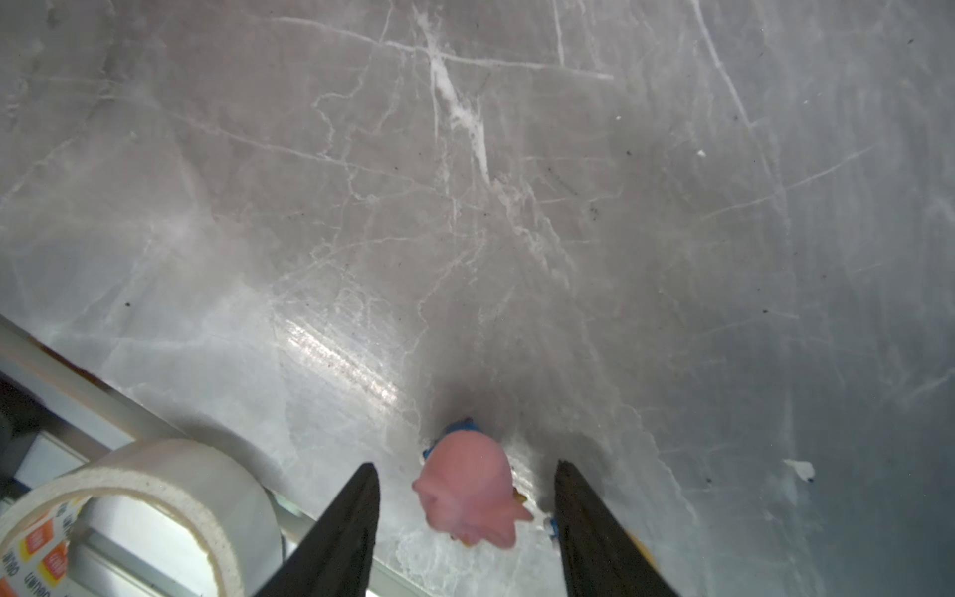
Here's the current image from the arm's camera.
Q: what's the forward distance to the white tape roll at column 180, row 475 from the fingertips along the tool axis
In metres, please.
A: 0.014 m
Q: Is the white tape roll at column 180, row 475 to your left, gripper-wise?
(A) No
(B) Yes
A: B
